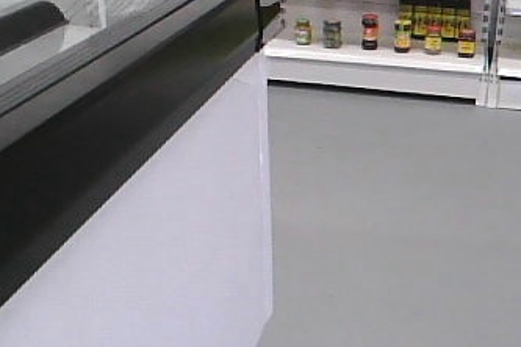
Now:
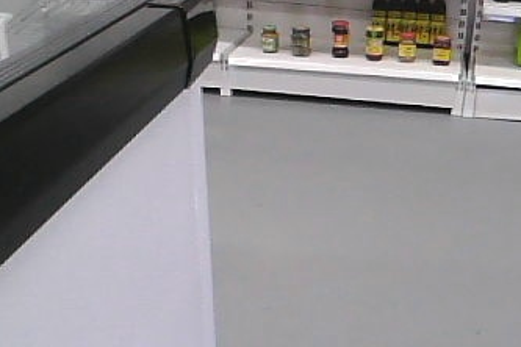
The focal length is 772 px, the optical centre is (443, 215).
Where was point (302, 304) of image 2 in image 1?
[337, 272]
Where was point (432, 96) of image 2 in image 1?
[457, 87]
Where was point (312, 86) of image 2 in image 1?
[343, 77]
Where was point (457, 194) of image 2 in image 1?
[480, 178]
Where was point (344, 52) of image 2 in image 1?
[374, 44]
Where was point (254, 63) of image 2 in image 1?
[289, 54]
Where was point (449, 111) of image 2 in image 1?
[474, 102]
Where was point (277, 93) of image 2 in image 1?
[309, 83]
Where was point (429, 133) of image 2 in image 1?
[455, 122]
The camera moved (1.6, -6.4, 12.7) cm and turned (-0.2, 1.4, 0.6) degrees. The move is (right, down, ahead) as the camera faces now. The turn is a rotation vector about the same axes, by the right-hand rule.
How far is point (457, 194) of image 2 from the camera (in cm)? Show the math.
Same point in image 1: (480, 178)
Lens distortion: small
Without the rotation = (480, 178) rotated by (0.2, -1.4, -0.6) degrees = (461, 175)
Parallax in y = 175 - 194 = -19 px
Pixels from centre = 175 - 215 = -40 px
Depth = (focal length × move down - pixels from centre × move ahead) / parallax = (772 × (-6.4) - (-40) × 12.7) / (-19) = (-4940.8 - (-508)) / (-19) = -4432.8 / (-19) = 233.3 cm
